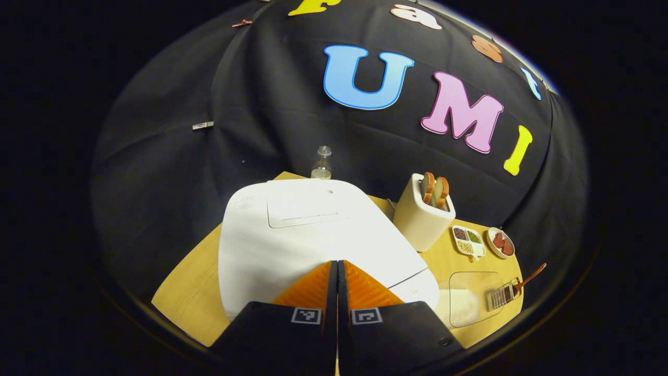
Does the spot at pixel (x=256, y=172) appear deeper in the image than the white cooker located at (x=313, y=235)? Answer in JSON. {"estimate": true}
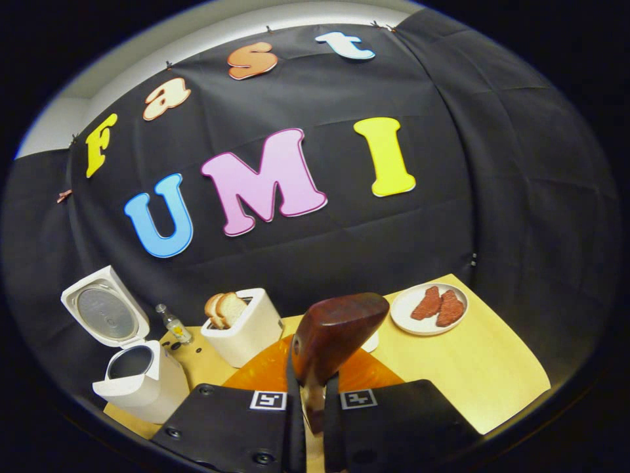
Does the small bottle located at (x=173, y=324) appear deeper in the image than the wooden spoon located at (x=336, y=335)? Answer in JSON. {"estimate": true}
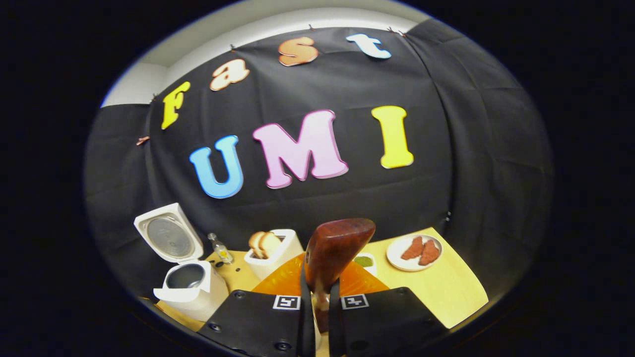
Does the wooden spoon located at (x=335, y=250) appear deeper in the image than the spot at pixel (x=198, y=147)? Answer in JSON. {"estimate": false}
